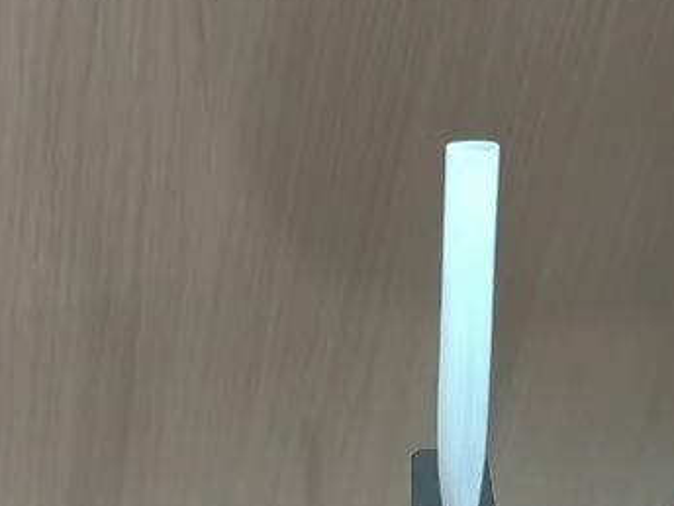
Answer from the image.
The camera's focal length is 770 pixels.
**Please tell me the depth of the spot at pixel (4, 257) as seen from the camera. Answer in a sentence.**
Looking through the camera, the spot at pixel (4, 257) is about 0.266 meters away.

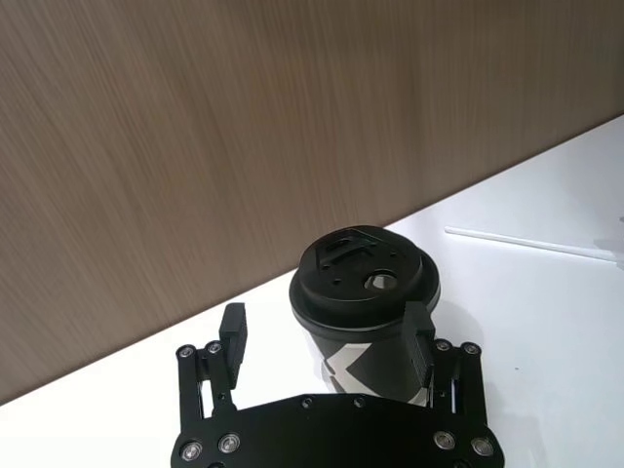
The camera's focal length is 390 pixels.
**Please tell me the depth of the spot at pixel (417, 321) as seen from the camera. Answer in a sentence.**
Looking through the camera, the spot at pixel (417, 321) is about 0.159 meters away.

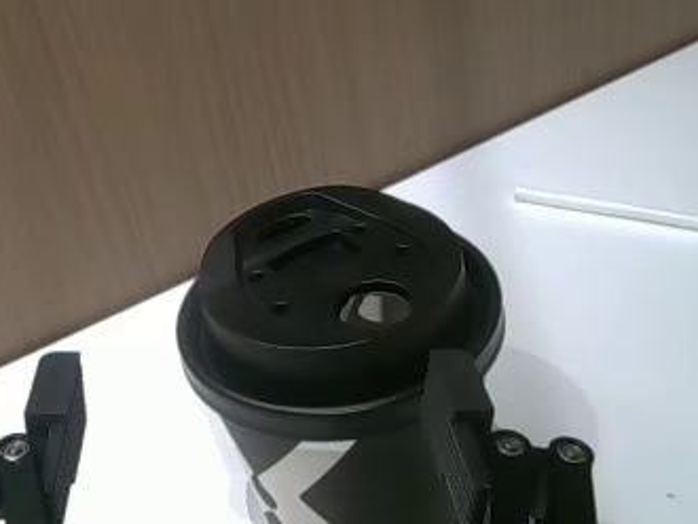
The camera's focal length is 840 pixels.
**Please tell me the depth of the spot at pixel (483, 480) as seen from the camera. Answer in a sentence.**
Looking through the camera, the spot at pixel (483, 480) is about 0.150 meters away.

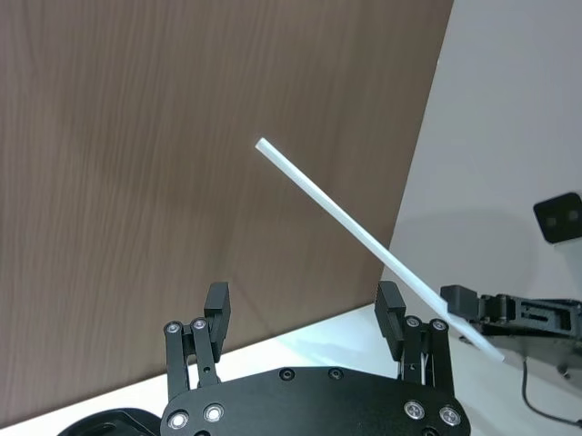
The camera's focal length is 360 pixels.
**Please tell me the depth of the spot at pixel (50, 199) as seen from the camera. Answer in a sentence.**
Looking through the camera, the spot at pixel (50, 199) is about 0.282 meters away.

